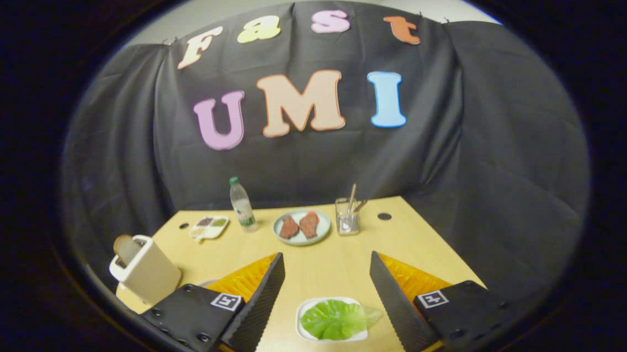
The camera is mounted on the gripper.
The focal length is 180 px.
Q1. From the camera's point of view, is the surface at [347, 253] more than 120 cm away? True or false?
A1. False

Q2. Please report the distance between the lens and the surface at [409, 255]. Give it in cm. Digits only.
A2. 43.1

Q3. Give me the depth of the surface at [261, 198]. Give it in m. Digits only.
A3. 0.872

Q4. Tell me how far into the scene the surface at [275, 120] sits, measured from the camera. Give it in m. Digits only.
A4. 0.748

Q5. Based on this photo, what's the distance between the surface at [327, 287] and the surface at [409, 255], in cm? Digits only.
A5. 26.6

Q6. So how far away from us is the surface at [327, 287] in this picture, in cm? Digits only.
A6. 35.8

